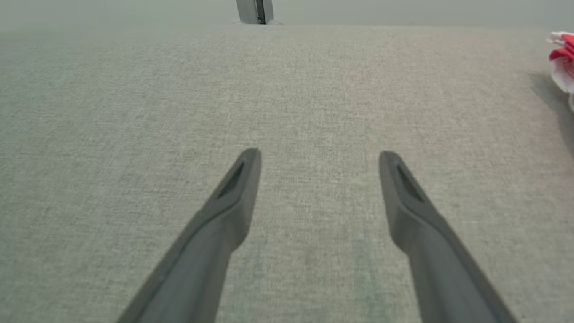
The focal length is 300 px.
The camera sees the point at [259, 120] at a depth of 0.20 m.
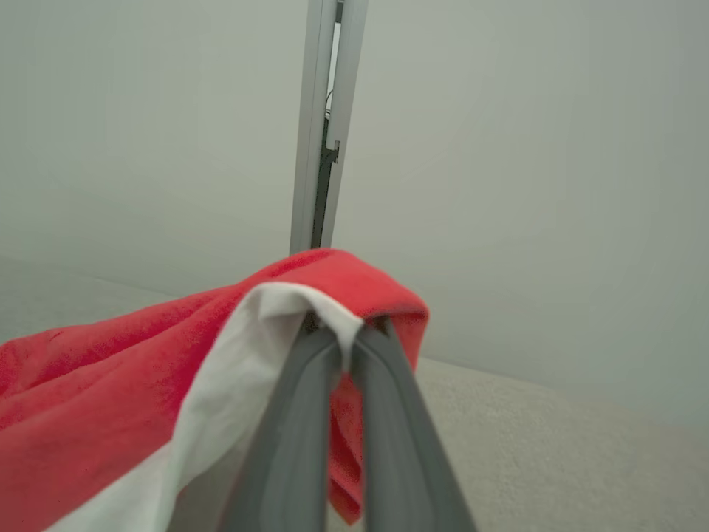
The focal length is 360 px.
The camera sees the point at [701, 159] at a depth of 0.46 m.
